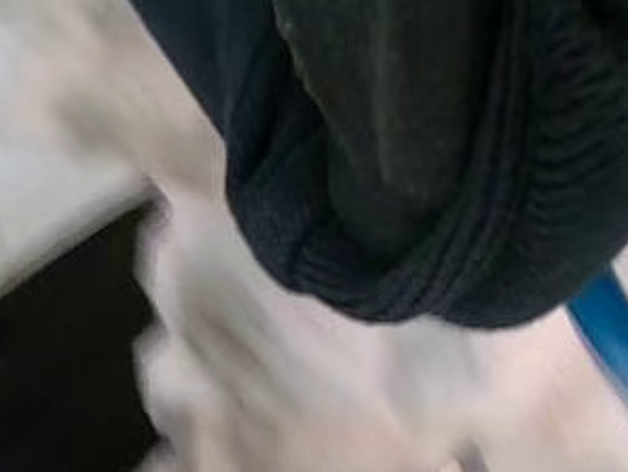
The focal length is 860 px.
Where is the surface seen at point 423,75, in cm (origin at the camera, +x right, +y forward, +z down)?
(0.8, 6.3, -1.2)

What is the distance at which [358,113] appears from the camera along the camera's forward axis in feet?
0.223

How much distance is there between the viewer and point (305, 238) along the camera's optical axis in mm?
85

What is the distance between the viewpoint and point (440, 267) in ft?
0.232

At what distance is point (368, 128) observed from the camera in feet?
0.222

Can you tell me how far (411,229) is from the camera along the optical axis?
0.238 ft

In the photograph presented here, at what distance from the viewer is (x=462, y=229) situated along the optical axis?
0.068m

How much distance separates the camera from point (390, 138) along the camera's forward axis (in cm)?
6.7

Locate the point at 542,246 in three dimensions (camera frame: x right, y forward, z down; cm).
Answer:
(1.9, 6.9, 0.1)

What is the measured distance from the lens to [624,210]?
68 millimetres

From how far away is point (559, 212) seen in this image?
0.067m

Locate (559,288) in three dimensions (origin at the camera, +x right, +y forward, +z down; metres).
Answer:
(0.021, 0.073, 0.005)
